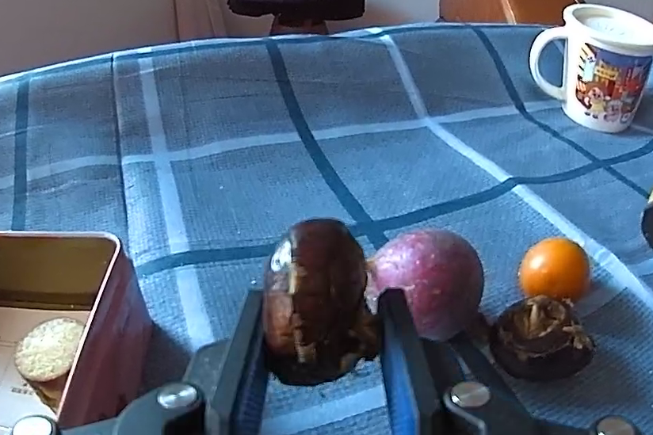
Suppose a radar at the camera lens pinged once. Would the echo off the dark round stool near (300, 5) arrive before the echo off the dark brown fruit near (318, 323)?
No
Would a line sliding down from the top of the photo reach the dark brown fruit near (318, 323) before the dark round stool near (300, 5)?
No
